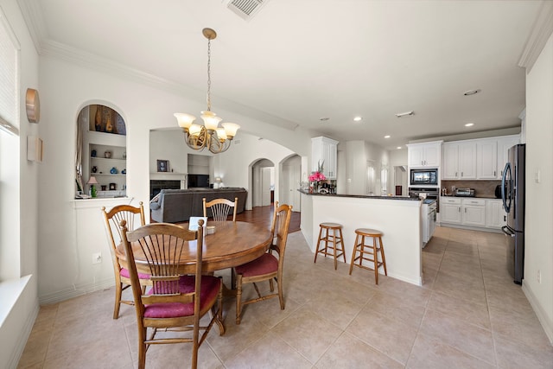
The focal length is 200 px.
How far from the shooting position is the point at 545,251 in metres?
1.76

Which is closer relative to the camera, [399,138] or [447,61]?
[447,61]

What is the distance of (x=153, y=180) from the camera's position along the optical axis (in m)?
8.20

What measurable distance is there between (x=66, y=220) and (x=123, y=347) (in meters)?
1.49

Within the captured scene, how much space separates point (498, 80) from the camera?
2705 millimetres

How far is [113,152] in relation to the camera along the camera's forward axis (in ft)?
24.0

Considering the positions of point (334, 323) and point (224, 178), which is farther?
point (224, 178)

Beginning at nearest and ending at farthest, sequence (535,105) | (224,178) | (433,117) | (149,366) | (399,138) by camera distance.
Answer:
1. (149,366)
2. (535,105)
3. (433,117)
4. (399,138)
5. (224,178)

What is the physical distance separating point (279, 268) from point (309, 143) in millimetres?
3961

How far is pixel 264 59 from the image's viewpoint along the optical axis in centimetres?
227

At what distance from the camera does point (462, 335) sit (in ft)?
5.41

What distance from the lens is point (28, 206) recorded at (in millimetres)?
1730

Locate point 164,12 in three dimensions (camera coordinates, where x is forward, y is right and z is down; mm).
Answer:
(1649, -901, -1384)

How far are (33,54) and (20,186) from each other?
4.04ft

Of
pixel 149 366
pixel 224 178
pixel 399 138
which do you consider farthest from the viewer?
pixel 224 178

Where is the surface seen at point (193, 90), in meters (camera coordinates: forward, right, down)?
(2.91, -1.19, -1.34)

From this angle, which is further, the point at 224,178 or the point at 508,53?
the point at 224,178

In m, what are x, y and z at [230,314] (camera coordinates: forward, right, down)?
(1.90, -0.43, 1.21)

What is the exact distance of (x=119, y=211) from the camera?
2.08 meters

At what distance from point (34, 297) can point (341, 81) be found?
4.02 meters

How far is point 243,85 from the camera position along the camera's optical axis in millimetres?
2865

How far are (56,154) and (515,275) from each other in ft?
17.4

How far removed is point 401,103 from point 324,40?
2259 mm
